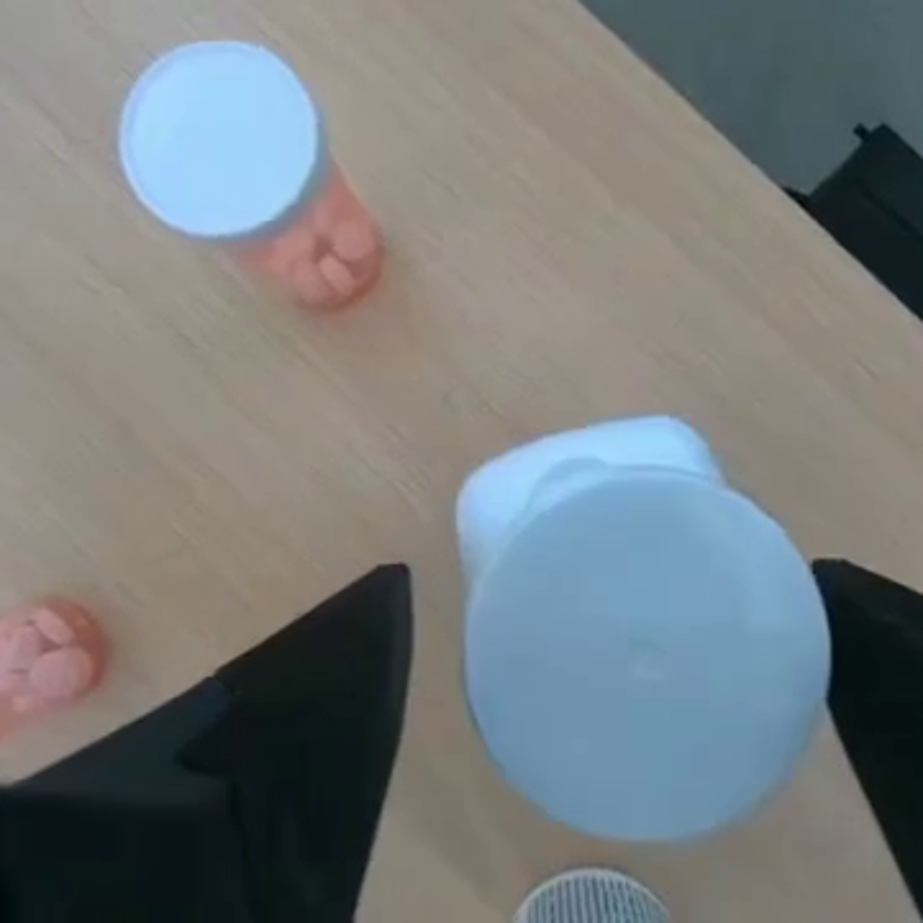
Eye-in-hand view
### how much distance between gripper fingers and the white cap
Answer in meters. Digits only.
0.023

